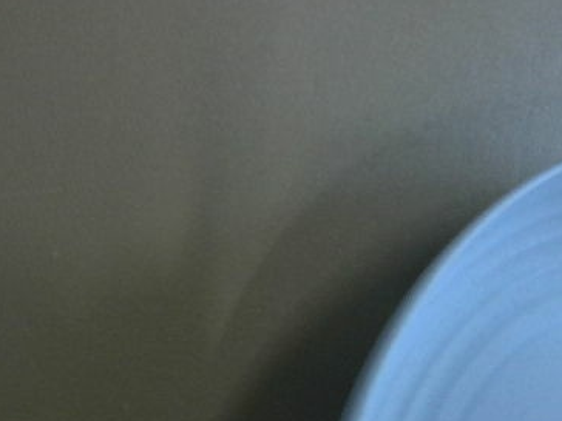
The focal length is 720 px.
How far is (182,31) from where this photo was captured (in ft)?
0.555

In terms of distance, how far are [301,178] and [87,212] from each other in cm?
5.3

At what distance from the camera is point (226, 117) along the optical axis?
172 millimetres

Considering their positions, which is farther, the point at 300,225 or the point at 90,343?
the point at 300,225

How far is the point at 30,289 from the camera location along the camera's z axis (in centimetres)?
15.3

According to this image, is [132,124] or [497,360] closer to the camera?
[132,124]

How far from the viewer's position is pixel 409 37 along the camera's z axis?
0.193 metres

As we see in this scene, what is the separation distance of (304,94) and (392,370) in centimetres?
7.1

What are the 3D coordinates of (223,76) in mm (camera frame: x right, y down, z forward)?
(-14, -32, 172)

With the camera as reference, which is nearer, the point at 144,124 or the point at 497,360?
the point at 144,124

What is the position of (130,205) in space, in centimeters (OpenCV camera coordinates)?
(-3.4, -0.1, 16.2)

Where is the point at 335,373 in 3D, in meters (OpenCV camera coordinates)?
(0.014, 0.041, 0.179)

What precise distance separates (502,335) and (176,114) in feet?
0.336

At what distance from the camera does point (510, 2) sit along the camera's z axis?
20.6cm

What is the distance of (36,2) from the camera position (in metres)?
0.157

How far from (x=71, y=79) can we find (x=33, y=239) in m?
0.036

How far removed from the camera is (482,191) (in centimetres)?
19.9

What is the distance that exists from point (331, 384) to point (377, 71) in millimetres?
81

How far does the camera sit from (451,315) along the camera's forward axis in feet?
0.589

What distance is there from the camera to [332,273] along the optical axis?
18.0 centimetres

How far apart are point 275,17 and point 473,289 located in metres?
0.084
